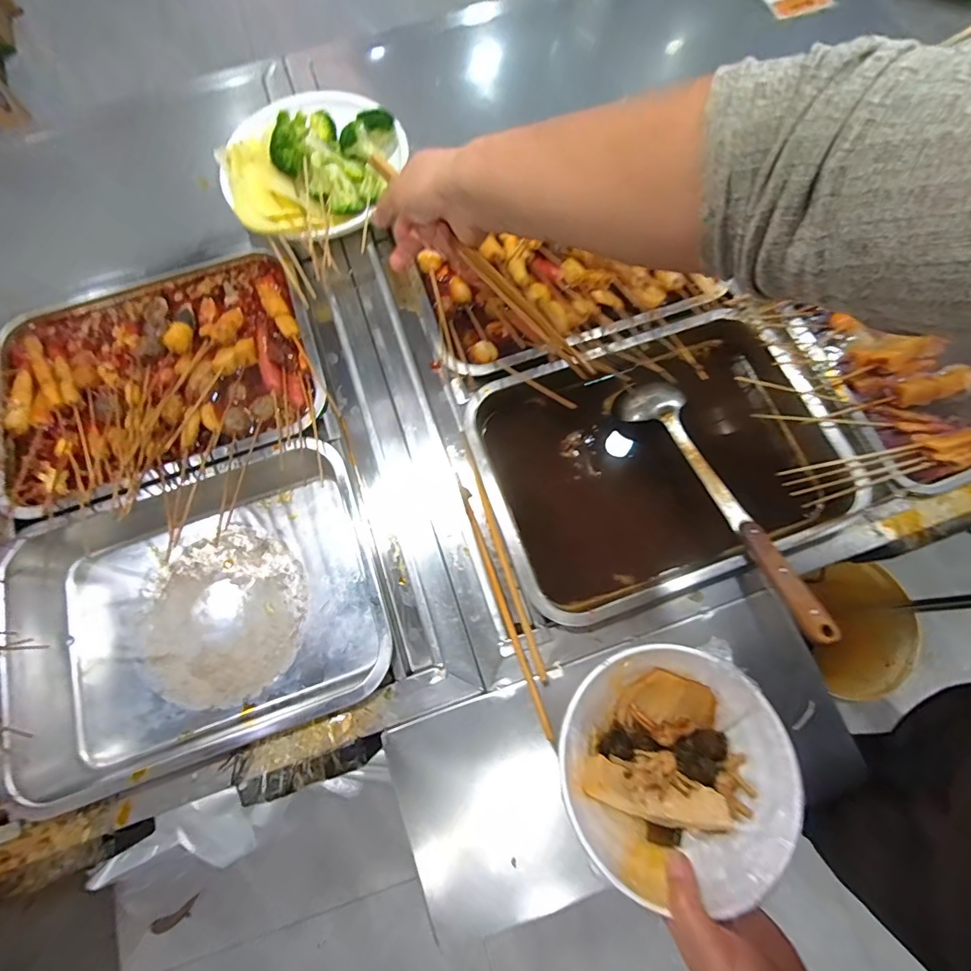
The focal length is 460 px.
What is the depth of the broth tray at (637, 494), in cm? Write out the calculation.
Endpoints: (508, 546), (837, 430)
True span ~ 43.3 cm
Span in pixels = sqrt((837 - 508)**2 + (546 - 430)**2) = 349 px
Distance from the camera = focal length * true span / span in pixels = 460 * 43.3 / 349 = 57.1 cm
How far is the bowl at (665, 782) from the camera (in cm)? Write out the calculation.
Endpoints: (666, 643), (666, 915)
True span ~ 22.9 cm
Span in pixels = 915 - 643 = 272 px
Distance from the camera = focal length * true span / span in pixels = 460 * 22.9 / 272 = 38.7 cm
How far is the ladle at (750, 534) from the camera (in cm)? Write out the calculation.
Endpoints: (626, 388), (841, 638)
True span ~ 35.9 cm
Span in pixels = sqrt((841 - 626)**2 + (638 - 388)**2) = 330 px
Distance from the camera = focal length * true span / span in pixels = 460 * 35.9 / 330 = 50.0 cm
